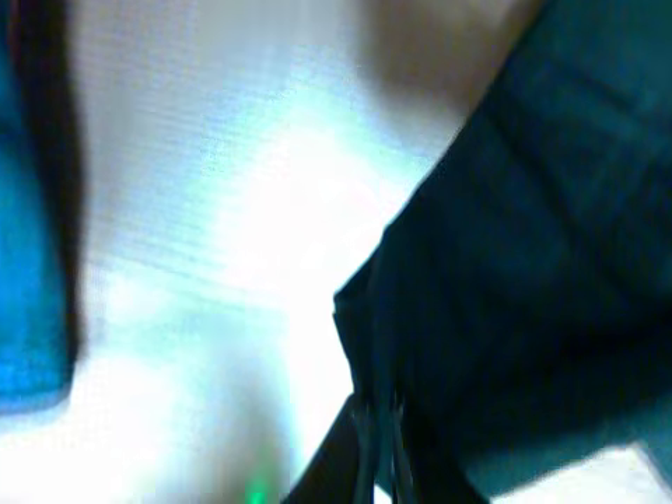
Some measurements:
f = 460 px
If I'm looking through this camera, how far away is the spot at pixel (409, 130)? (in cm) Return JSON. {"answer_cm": 16.0}
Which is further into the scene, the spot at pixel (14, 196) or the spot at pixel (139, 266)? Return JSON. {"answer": "spot at pixel (139, 266)"}
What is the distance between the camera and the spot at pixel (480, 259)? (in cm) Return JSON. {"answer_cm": 15.5}
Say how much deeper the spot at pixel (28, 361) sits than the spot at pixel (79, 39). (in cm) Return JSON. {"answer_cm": 5.8}
